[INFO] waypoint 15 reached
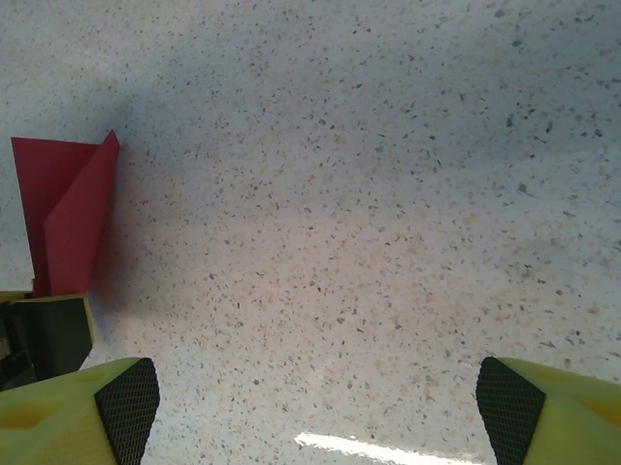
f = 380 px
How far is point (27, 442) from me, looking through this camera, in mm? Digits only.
57
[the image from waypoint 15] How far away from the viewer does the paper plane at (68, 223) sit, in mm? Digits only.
264
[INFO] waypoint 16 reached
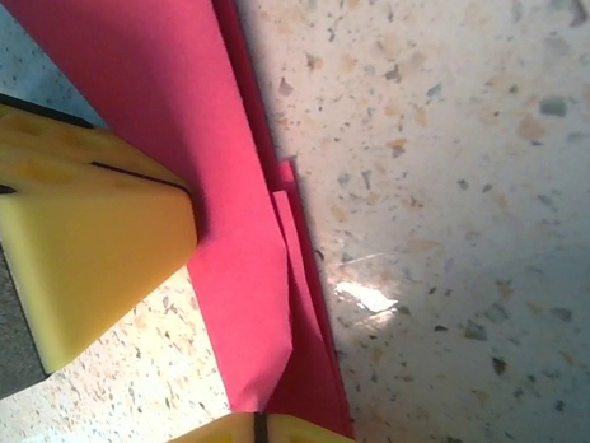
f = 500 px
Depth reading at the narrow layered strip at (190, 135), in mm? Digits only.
101
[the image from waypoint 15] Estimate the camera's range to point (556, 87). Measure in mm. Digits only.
164
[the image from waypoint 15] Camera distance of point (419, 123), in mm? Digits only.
193
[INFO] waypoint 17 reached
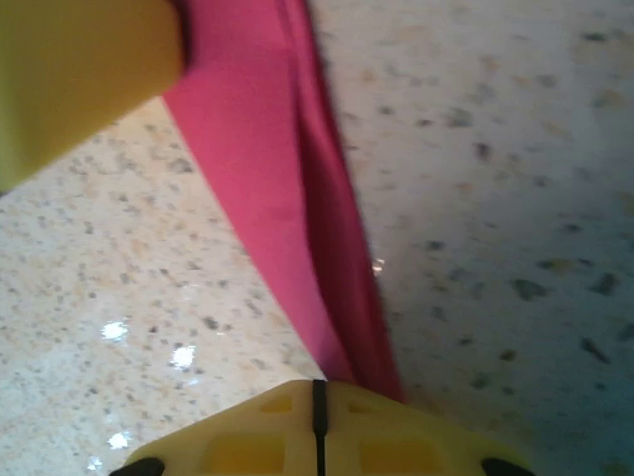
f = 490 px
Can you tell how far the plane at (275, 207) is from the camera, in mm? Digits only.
91
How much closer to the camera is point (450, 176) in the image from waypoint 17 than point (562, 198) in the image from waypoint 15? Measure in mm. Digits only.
88
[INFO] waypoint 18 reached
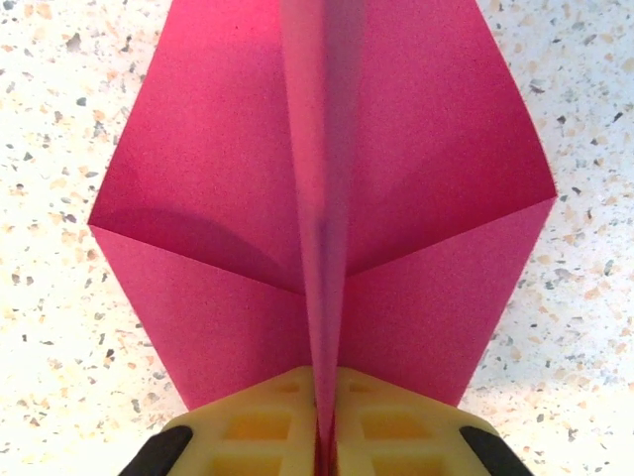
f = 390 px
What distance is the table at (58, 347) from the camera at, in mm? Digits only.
94
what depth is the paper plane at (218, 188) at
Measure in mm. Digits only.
84
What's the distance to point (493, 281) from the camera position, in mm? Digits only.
86
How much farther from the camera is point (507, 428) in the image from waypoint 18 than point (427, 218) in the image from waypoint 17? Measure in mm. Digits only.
23
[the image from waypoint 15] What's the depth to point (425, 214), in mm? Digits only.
189
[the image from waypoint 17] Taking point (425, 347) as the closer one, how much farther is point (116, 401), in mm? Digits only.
67
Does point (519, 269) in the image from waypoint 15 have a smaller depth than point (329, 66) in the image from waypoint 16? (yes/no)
no
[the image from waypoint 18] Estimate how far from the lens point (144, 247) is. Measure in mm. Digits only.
83
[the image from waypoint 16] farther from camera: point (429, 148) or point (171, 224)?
point (171, 224)
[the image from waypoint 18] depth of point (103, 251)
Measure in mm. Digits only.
85
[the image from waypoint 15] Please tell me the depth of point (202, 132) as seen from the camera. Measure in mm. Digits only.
268
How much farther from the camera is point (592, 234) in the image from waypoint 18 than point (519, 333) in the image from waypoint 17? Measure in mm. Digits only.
22
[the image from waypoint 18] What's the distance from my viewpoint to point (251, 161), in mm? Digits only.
84
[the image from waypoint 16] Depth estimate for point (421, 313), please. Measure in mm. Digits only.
79
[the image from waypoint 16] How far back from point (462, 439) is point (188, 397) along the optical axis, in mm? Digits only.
51
